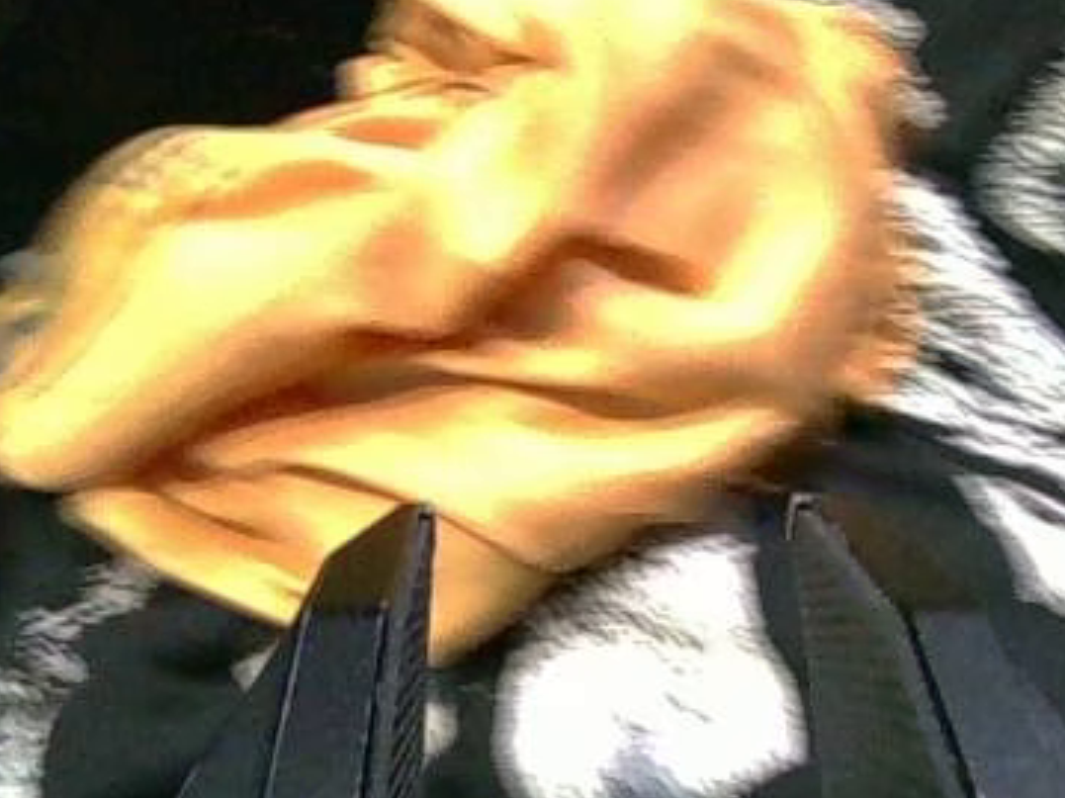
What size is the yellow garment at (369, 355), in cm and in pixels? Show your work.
True size ~ 15.5 cm
Edges: (87, 526), (882, 46)
Apparent size = sqrt((882 - 87)**2 + (526 - 46)**2) = 929 px
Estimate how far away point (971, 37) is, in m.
0.203
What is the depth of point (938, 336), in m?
0.171
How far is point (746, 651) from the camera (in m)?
0.144
